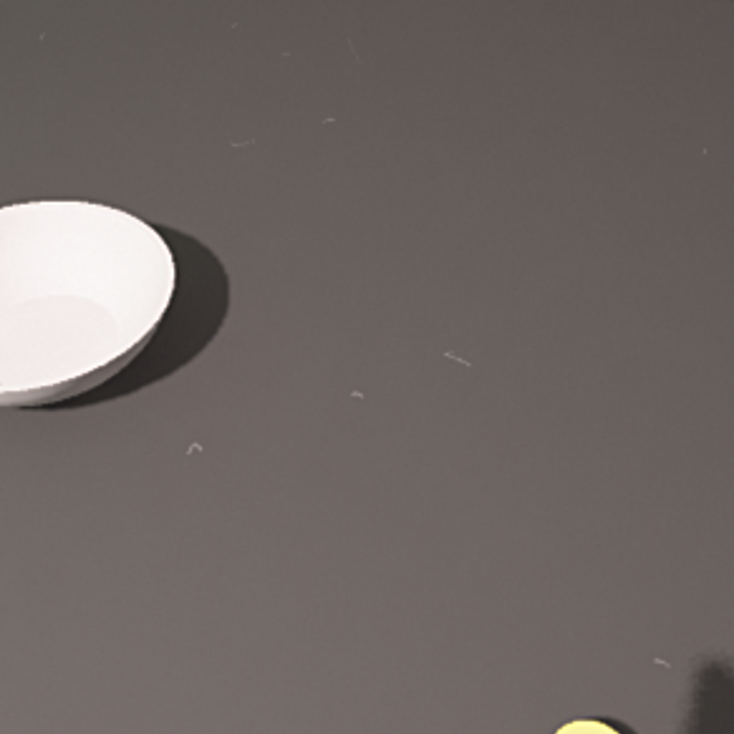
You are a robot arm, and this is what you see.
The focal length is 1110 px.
The distance from the camera to the point at [707, 692] is 12.9 in.
Relative to the camera, the bowl at pixel [26, 303] sits at a depth of 17.5 in.
The actual distance between the point at [74, 359] and the bowl at pixel [26, 303] is close to 1.5 in.
Of the point at [74, 359] and the point at [104, 94], the shallower in depth is the point at [74, 359].
The straight-line distance between the point at [142, 510] and the point at [707, 692] is 7.5 in.
